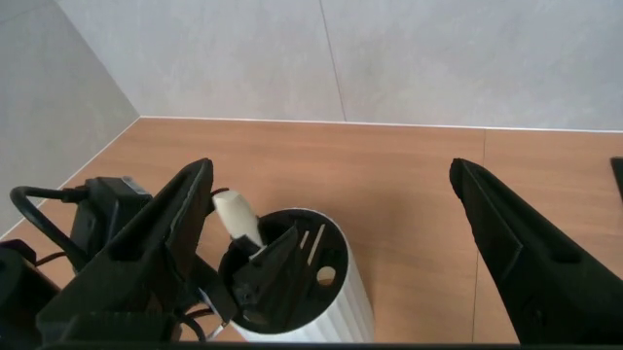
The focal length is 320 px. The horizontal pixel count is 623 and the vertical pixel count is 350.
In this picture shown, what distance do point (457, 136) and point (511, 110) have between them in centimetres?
11.0

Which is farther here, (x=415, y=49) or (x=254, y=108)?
(x=254, y=108)

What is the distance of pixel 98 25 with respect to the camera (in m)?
0.86

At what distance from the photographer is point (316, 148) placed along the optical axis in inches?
31.52

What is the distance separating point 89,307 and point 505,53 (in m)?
0.65

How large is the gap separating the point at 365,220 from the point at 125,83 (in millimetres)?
892

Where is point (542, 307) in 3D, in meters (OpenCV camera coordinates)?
(0.059, 0.033, 0.078)

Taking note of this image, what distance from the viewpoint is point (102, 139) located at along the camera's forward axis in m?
1.00

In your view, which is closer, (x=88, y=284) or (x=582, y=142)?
(x=88, y=284)

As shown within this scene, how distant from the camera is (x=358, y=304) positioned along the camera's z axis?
353 millimetres

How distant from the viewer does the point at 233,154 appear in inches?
35.12

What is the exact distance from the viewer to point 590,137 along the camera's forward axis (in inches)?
23.13

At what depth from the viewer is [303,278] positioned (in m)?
0.33

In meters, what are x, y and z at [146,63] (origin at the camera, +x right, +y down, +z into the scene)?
(-0.466, -0.321, 0.896)

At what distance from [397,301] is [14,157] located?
998mm

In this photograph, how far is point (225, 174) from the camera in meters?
0.83

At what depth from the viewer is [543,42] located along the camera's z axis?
505 mm

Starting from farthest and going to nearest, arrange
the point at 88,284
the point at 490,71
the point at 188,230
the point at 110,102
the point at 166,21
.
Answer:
the point at 110,102, the point at 166,21, the point at 490,71, the point at 188,230, the point at 88,284

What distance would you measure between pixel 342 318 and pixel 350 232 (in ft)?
0.88

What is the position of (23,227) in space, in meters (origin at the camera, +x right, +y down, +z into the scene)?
(-0.766, 0.138, 0.840)

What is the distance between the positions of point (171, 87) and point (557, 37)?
91.0 cm

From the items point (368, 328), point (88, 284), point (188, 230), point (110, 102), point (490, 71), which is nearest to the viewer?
point (88, 284)

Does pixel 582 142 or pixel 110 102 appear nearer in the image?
pixel 582 142
